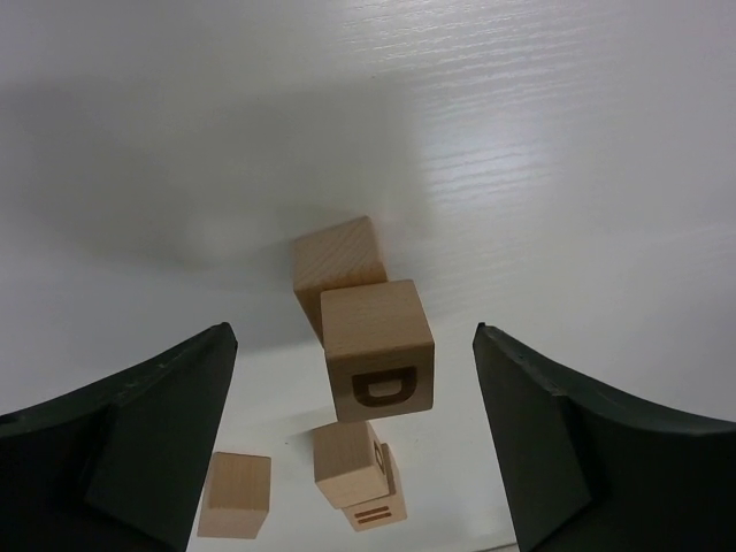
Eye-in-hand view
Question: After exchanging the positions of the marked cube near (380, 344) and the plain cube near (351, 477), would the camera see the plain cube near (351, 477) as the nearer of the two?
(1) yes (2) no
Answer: (1)

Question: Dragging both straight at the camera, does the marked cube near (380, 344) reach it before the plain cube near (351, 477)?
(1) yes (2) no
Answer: (1)

